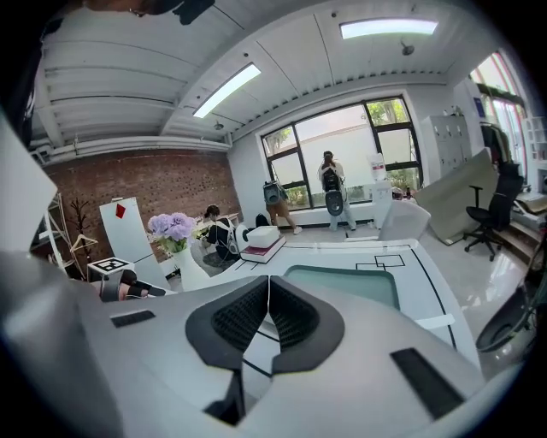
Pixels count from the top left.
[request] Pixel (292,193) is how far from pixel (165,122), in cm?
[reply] About 318.7 cm.
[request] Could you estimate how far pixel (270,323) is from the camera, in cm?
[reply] Depth: 26.0 cm.
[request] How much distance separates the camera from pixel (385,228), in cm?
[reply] 77.1 cm or so.
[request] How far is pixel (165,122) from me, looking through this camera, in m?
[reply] Close to 1.603 m.
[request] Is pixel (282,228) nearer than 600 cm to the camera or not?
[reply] Yes.
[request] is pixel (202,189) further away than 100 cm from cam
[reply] Yes.
